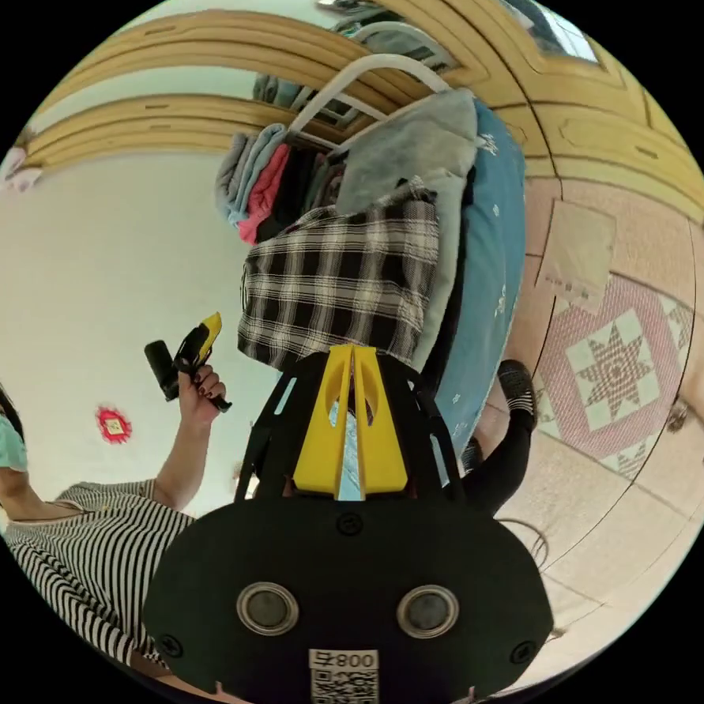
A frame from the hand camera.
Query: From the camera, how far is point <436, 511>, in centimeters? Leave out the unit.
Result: 5
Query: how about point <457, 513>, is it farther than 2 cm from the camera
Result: yes
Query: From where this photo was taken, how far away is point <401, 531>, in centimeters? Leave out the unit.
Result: 4
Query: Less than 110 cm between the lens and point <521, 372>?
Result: yes
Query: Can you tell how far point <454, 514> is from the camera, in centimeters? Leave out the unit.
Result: 4
